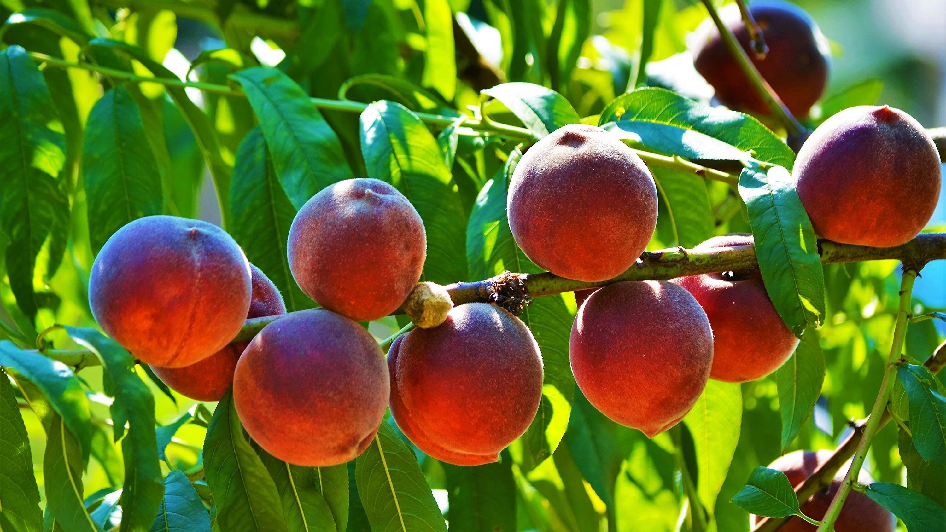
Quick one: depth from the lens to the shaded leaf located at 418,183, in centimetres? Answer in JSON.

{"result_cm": 68.4}

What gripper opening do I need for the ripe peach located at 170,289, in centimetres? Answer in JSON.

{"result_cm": 6.5}

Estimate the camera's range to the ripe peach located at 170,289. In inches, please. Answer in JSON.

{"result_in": 20.8}

